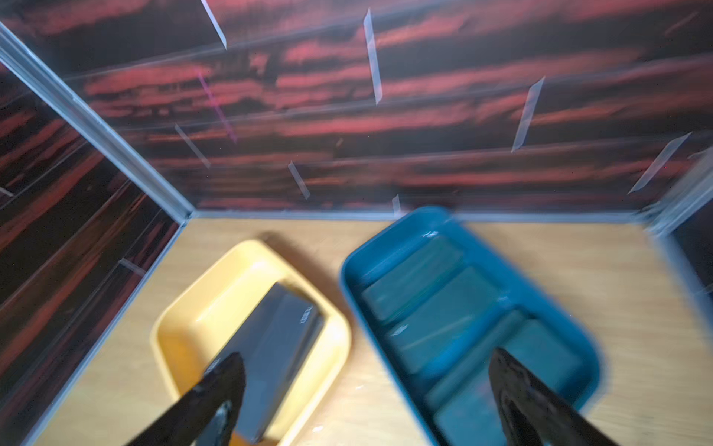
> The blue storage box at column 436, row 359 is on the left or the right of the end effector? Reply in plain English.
Relative to the end effector, the blue storage box at column 436, row 359 falls on the right.
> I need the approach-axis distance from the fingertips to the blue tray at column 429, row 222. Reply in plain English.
Ignoring sideways offset, the blue tray at column 429, row 222 is ahead of the fingertips along the gripper's axis by 40.1 centimeters.
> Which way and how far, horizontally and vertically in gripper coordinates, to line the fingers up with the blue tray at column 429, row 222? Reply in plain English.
To center the blue tray at column 429, row 222 on the tool axis, the gripper moves 13.4 centimeters to the right and 14.4 centimeters down.
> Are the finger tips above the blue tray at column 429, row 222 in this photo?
No.
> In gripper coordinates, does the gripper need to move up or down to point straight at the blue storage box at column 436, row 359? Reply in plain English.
To aim directly at the blue storage box at column 436, row 359, the end effector must shift, in its own frame, down.
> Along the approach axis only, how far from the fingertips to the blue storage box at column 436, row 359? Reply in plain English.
Counting only the direction the gripper points, the blue storage box at column 436, row 359 is ahead of the jaw tips by 19.7 centimeters.
